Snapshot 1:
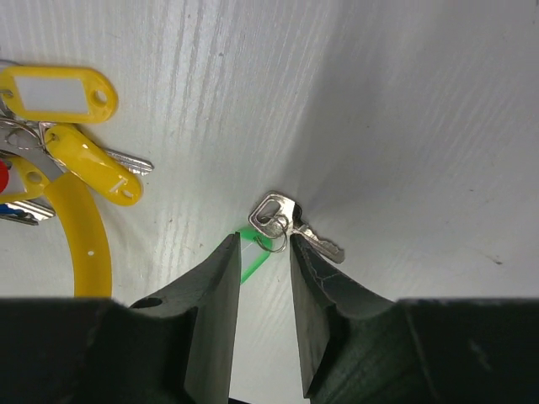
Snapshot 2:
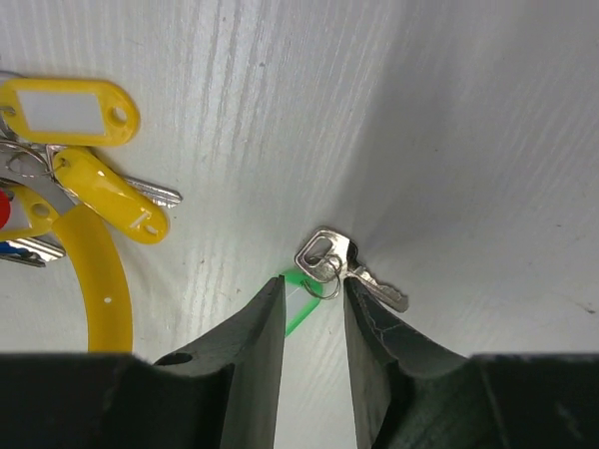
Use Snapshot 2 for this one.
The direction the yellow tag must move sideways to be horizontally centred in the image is right.
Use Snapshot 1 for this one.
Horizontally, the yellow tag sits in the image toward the left.
